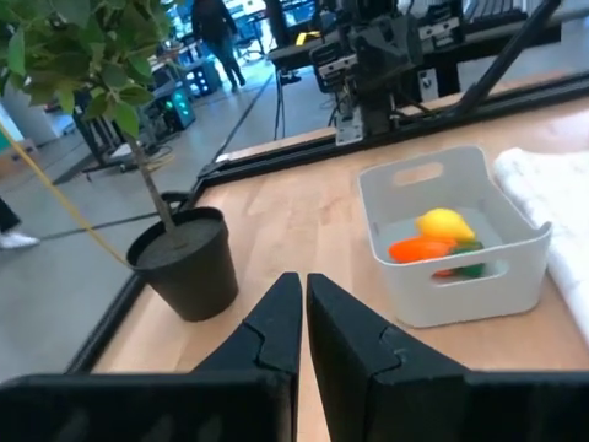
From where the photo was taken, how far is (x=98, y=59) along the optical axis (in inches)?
12.46

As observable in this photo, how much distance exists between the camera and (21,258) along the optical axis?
120.45 inches

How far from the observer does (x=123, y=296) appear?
52.5cm

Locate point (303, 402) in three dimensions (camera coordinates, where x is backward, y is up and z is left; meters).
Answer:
(-0.334, -0.153, -0.007)

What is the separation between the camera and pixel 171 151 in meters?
4.06

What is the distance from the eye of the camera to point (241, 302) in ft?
1.55

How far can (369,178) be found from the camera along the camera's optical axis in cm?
48.1

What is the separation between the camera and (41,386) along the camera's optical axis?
3.3 cm

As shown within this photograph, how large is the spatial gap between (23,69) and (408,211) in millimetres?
419

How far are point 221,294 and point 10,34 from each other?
1.037 feet

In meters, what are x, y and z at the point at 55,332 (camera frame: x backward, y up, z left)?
(-2.042, -0.598, 1.284)

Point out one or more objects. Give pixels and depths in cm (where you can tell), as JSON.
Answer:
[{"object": "carrot", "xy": [425, 251]}, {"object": "fruit", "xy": [444, 224], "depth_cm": 42.2}]

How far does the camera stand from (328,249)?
1.681 ft

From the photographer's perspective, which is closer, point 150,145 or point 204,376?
point 204,376

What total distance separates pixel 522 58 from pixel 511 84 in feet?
0.63

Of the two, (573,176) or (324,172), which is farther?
(324,172)

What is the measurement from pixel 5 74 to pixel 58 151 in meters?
5.77

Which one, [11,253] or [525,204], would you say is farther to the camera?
[11,253]
